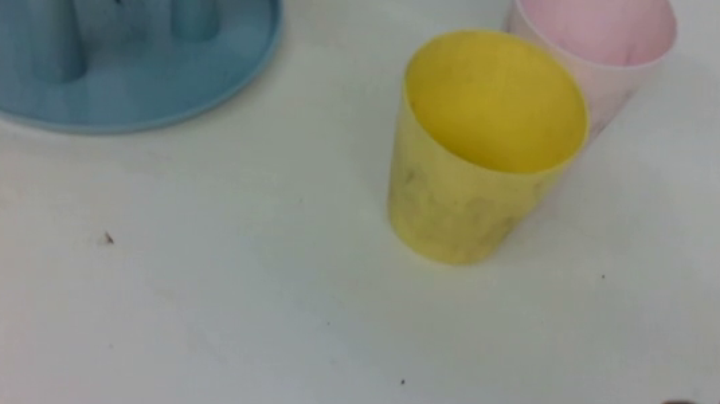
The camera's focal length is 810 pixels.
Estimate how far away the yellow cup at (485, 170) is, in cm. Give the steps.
True size ≈ 10.0 cm
Edge pixels: (471, 262), (507, 34)
Size in pixels = √((507 - 471)² + (262 - 34)²) = 231 px
Depth = focal length · true size / size in pixels = 810 · 10.0 / 231 = 35.1 cm
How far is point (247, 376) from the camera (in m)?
0.324
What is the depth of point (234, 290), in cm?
34.3
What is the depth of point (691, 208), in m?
0.423
